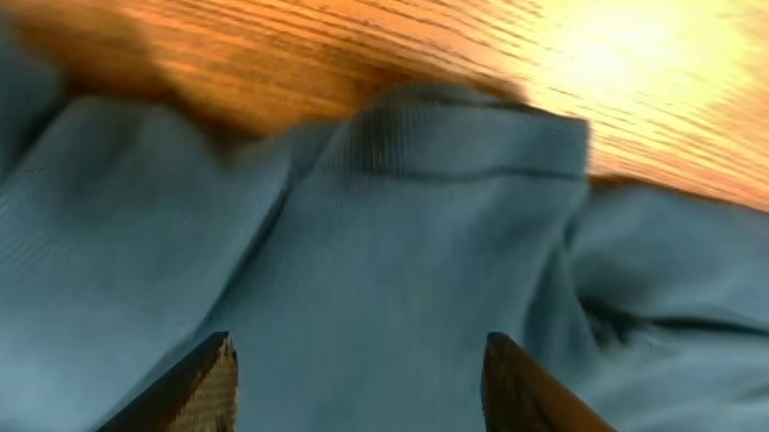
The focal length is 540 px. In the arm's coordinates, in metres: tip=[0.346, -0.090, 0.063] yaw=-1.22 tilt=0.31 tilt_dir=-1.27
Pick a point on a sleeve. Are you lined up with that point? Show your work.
Sleeve: at (733, 299)
Going straight down, the gripper lands at: (287, 176)
Gap right in the picture ≈ 0.205 m
Gap up in the picture ≈ -0.093 m
Picture right, in the arm's axes = (cos(yaw), sin(yaw)) = (cos(-1.22), sin(-1.22)) = (0.344, -0.939)
Picture up, in the arm's axes = (-sin(yaw), cos(yaw)) = (0.939, 0.344)
Move = gap right · picture right + gap up · picture up = 0.205 · (0.344, -0.939) + (-0.093) · (0.939, 0.344) = (-0.017, -0.224) m
Target = tip + move = (0.346, -0.090) + (-0.017, -0.224) = (0.329, -0.314) m
Distance to move = √((-0.017)² + (-0.224)²) = 0.225 m
Lined up (within 0.02 m)? 0.225 ≥ 0.02, so no
